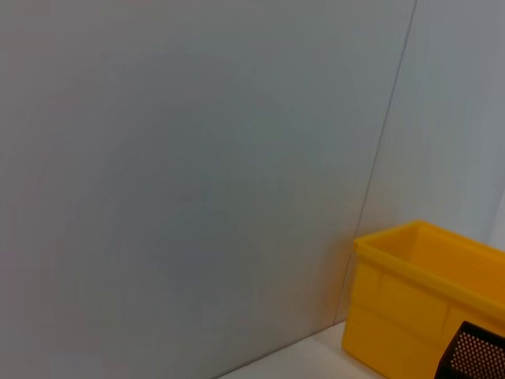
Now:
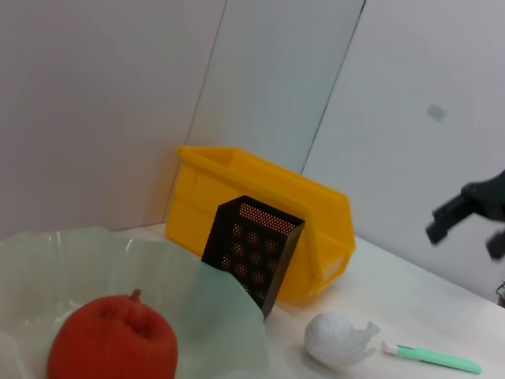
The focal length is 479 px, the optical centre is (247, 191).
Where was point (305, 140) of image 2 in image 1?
[498, 185]
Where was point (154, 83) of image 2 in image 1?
[319, 168]
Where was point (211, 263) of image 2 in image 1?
out of view
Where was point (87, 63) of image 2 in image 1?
[242, 168]
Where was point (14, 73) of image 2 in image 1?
[158, 204]
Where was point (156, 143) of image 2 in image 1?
[324, 236]
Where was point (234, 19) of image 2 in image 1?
[412, 65]
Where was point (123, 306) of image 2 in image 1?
out of view
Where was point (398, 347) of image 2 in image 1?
out of view
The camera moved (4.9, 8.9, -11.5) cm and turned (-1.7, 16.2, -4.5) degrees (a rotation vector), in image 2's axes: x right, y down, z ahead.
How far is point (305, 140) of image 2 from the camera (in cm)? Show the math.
In image 1: (498, 185)
Lens distortion: small
With the camera's turn undone = (498, 185) rotated by (1.7, -16.2, 4.5) degrees = (344, 185)
Disparity in y = 185 - 140 = 45 px
Pixels from centre = 185 - 191 = -6 px
Depth = (focal length × move down - pixels from centre × move ahead) / disparity = (479 × 8.9 - (-6) × (-11.5)) / 45 = (4263.1 - 69) / 45 = 4194.1 / 45 = 93.2 cm
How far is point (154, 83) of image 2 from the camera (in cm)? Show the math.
In image 1: (319, 168)
Lens distortion: small
With the camera's turn undone = (319, 168) rotated by (1.7, -16.2, 4.5) degrees = (185, 154)
Disparity in y = 154 - 83 = 71 px
Pixels from centre = 154 - 191 = -37 px
Depth = (focal length × move down - pixels from centre × move ahead) / disparity = (479 × 8.9 - (-37) × (-11.5)) / 71 = (4263.1 - 425.5) / 71 = 3837.6 / 71 = 54.1 cm
